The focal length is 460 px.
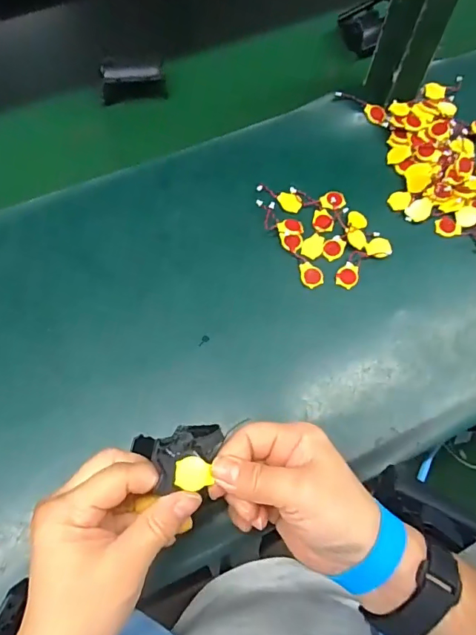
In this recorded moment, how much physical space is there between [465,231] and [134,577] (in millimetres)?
412

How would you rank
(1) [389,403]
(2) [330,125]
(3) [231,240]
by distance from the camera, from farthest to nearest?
(2) [330,125] > (3) [231,240] > (1) [389,403]

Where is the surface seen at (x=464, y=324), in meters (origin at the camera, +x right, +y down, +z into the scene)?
(0.210, 0.007, 0.428)

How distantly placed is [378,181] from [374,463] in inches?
10.88

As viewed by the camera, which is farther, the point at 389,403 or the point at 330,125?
the point at 330,125

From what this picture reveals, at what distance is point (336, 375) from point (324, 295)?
7.4 centimetres

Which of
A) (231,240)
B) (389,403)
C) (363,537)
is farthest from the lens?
(231,240)

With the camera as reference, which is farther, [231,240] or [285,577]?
[285,577]

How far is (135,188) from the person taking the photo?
1.463 ft

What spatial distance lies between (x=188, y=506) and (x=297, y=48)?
21.18 inches

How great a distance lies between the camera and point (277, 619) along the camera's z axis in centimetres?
40.9

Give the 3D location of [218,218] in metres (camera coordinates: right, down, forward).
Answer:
(-0.019, -0.095, 0.444)

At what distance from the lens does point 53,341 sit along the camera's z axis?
15.90 inches

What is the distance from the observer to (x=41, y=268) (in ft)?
1.375

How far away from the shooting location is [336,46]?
0.562 metres

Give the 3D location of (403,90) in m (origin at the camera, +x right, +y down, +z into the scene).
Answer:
(0.174, -0.238, 0.486)

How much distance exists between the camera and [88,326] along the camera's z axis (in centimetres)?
41.2

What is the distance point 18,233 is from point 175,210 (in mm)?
147

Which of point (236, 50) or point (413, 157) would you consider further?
point (236, 50)

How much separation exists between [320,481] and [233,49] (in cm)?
51.0

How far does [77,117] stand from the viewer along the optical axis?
1.731 feet

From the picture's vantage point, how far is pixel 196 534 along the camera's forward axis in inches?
13.82

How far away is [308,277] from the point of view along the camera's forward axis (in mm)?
428
